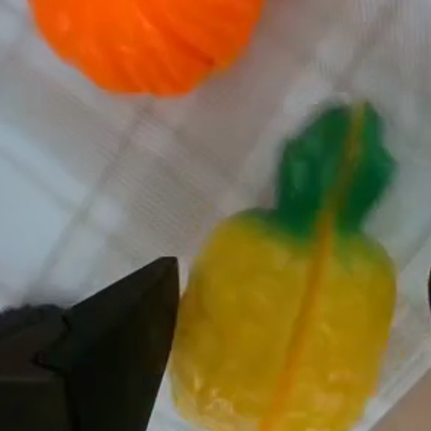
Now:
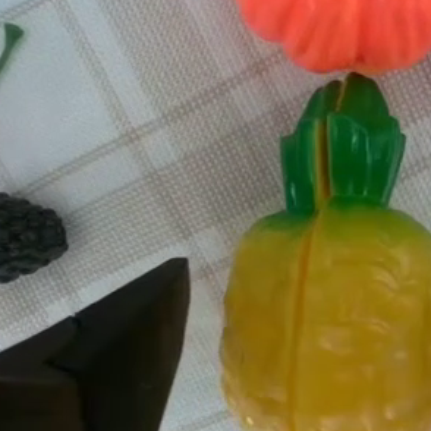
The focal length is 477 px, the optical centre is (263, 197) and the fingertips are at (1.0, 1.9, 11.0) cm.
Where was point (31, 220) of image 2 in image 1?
[33, 320]
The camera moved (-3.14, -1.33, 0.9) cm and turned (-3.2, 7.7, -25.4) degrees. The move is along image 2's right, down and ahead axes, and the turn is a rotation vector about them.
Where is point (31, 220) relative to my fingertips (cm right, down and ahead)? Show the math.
In image 1: (33, 320)
Lens distortion: small
Without the rotation = (33, 320) rotated by (3.2, -7.7, 25.4) degrees = (-76, 169)
Shift in x = -76 - 31 = -107 px
Pixels from centre = -76 - 263 = -339 px
Depth = (focal length × move right - pixels from centre × move ahead) / shift = (477 × (-3.14) - (-339) × 0.9) / (-107) = (-1497.78 - (-305.1)) / (-107) = -1192.68 / (-107) = 11.1 cm
Right of the camera = (x - centre x) × depth / focal length = (31 - 263) × 11.1 / 477 = -5.4 cm
Down from the camera = (y - centre y) × depth / focal length = (220 - 197) × 11.1 / 477 = 0.5 cm
From the fingertips = (right, down, depth) - fingertips = (-5.4, 0.5, 11.1) - (1.0, 1.9, 11.0) = (-6.4, -1.4, 0.1) cm
Would the fingertips close on that exact spot? no
